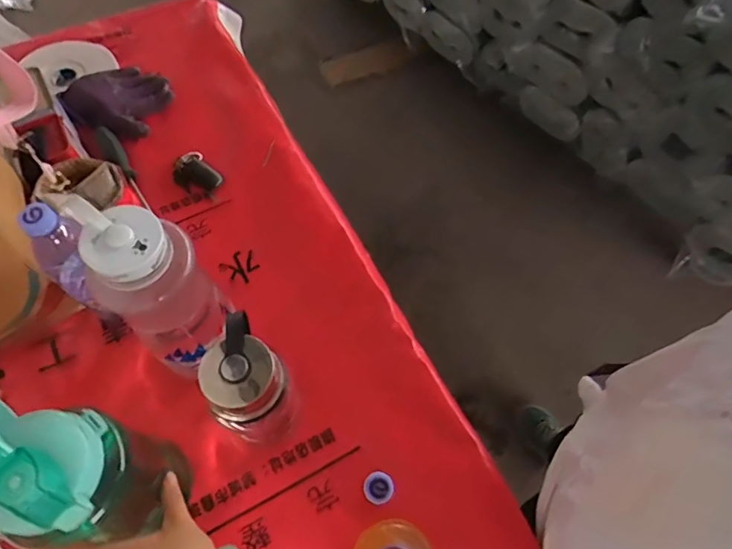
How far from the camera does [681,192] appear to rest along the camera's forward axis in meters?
1.164

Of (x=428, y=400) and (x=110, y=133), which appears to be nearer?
(x=428, y=400)

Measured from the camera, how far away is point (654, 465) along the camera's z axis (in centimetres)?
29.4

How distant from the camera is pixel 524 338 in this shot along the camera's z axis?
164.7 cm

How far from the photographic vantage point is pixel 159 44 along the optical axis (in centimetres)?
88.8

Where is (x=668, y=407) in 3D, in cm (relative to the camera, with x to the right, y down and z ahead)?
(18.9, 8.3, 31.3)

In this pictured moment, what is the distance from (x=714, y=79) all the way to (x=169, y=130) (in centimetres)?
104.4

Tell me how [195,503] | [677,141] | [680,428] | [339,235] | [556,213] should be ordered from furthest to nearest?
[556,213] → [677,141] → [339,235] → [195,503] → [680,428]

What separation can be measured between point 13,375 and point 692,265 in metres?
1.471

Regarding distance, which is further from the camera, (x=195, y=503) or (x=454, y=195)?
(x=454, y=195)

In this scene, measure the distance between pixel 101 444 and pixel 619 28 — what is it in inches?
48.15

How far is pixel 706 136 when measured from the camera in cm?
106.5

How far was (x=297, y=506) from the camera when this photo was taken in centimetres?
54.4

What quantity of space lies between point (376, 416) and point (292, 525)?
14.6cm

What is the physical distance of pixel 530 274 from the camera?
159.7cm

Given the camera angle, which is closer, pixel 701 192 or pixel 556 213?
pixel 701 192

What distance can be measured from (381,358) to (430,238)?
1116 mm

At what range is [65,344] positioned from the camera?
621 mm

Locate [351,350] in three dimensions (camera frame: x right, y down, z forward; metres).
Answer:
(-0.018, 0.094, 0.618)

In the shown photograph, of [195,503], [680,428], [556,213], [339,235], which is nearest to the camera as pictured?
[680,428]

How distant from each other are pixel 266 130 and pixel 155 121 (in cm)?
18.5

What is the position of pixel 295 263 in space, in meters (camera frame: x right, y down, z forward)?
(-0.097, -0.015, 0.687)

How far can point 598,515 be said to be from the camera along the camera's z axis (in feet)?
1.032
